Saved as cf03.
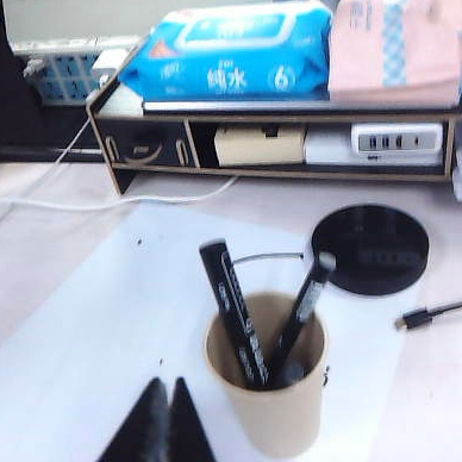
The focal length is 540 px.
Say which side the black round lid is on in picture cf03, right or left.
Right
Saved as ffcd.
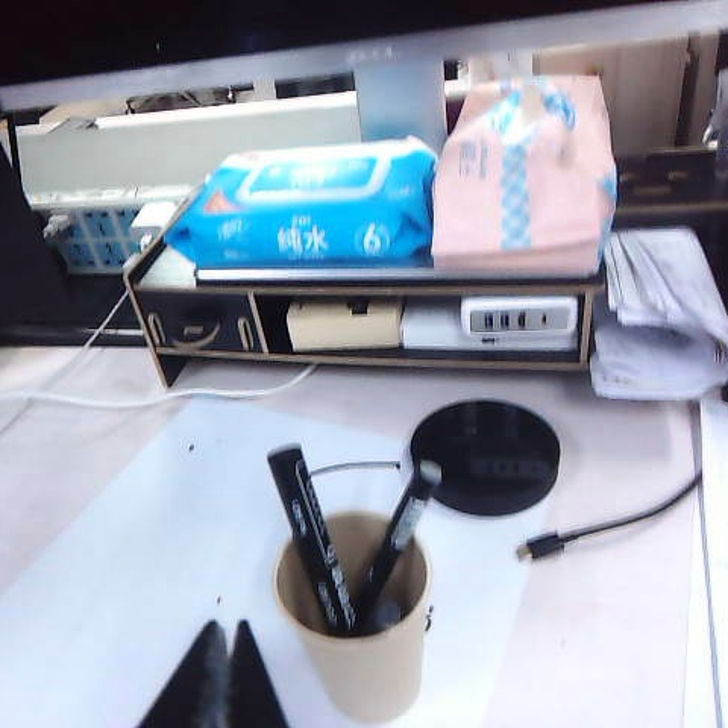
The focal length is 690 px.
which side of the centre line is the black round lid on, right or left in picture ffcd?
Right
